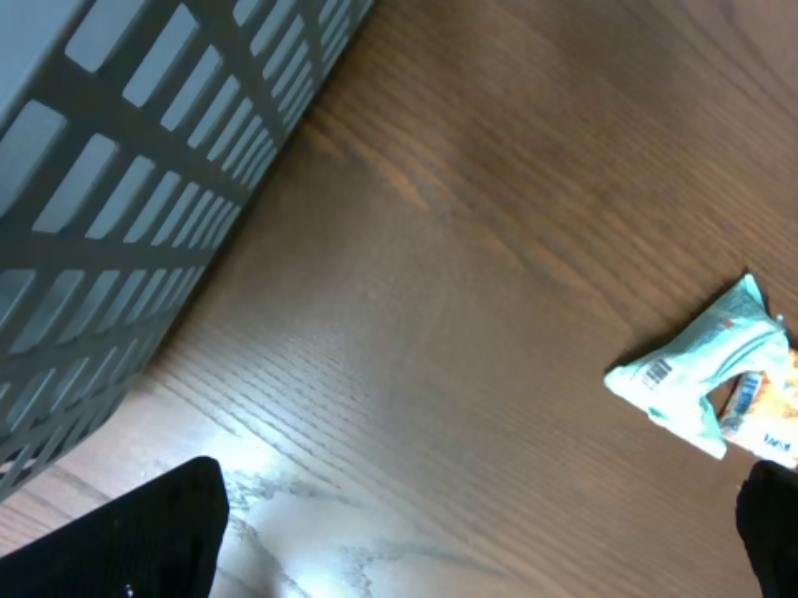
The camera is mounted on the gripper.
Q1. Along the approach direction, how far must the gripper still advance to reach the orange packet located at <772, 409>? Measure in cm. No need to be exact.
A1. The orange packet located at <772, 409> is 22 centimeters ahead.

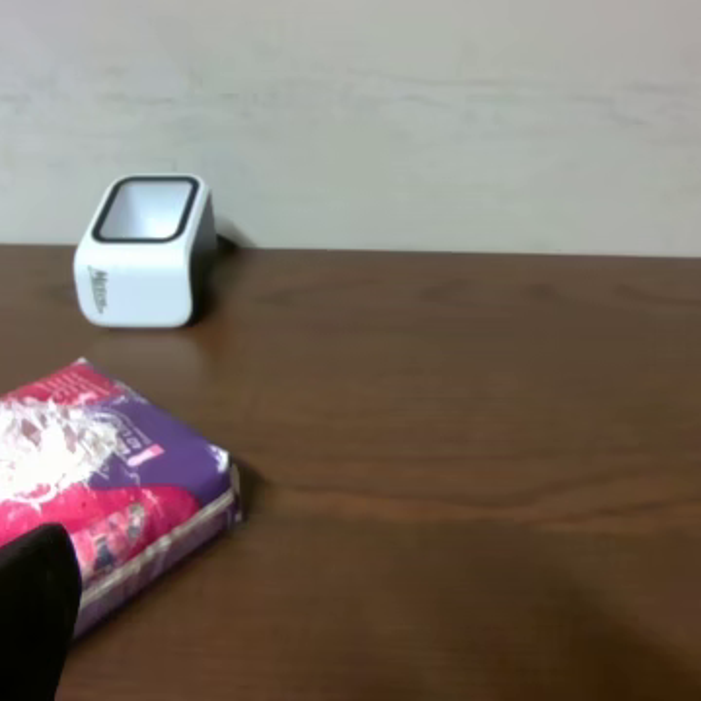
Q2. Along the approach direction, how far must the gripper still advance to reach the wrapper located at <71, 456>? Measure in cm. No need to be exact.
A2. The wrapper located at <71, 456> is 15 centimeters ahead.

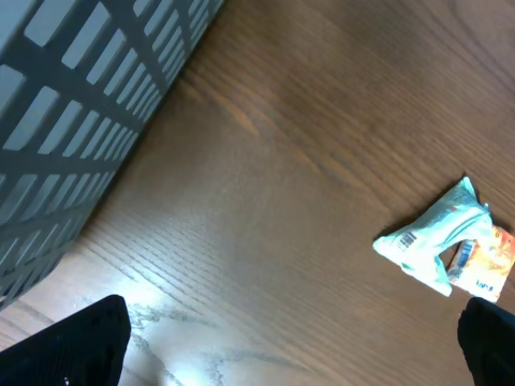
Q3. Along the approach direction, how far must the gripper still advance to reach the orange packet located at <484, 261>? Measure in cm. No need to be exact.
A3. The orange packet located at <484, 261> is 22 centimeters ahead.

